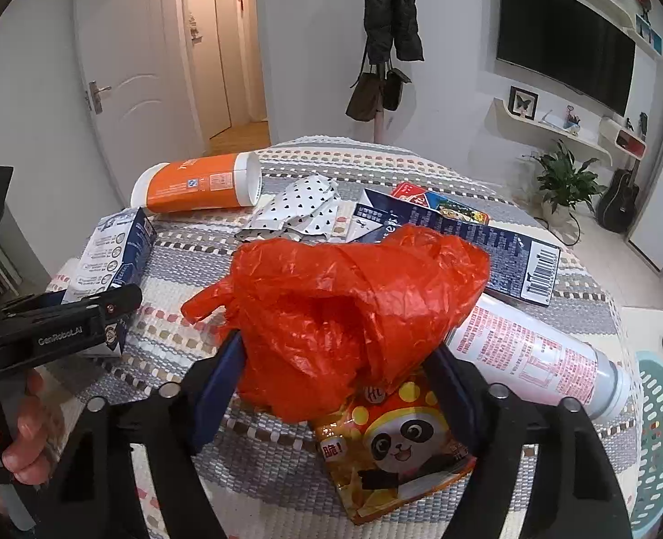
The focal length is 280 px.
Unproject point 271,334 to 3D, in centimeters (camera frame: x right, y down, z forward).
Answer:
(-2.1, 2.2, 9.3)

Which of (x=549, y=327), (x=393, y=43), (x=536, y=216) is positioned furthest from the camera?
(x=536, y=216)

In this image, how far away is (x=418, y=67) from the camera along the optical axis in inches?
47.68

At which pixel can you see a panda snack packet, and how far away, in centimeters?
(396,446), 11.1 centimeters

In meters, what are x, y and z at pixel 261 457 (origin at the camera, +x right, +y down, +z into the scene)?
(-0.037, 0.100, 0.121)

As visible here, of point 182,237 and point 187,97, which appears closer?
point 182,237

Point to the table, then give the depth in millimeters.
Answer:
[292,469], 117 millimeters

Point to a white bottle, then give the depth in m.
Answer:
[541,356], 0.103 m

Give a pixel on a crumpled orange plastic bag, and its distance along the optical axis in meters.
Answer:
(351, 315), 0.086 meters

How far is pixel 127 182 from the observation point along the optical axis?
135.6 cm

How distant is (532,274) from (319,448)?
0.495 ft

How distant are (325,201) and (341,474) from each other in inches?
7.85

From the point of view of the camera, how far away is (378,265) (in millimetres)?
86

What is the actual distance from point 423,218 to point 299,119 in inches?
68.56

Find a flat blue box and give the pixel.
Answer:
(503, 263)

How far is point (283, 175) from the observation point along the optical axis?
307 mm

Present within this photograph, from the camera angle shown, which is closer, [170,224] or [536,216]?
[170,224]

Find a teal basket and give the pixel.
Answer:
(660, 442)

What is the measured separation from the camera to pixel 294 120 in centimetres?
161.4

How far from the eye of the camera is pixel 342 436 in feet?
0.385

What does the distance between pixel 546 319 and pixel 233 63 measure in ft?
11.804

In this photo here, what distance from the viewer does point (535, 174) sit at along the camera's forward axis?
1.456m

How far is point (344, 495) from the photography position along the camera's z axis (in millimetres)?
102
